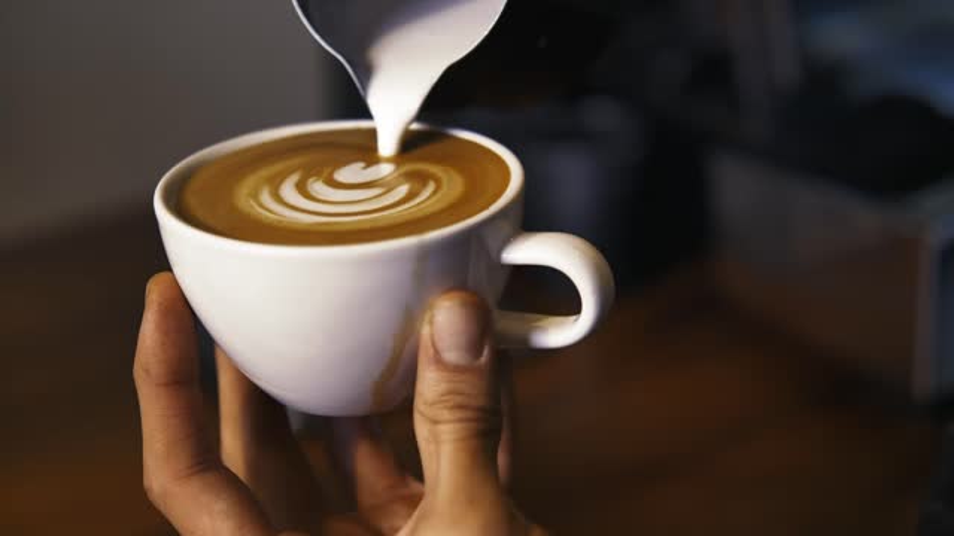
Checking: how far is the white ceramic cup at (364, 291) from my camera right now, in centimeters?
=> 39.4
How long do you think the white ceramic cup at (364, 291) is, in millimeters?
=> 113
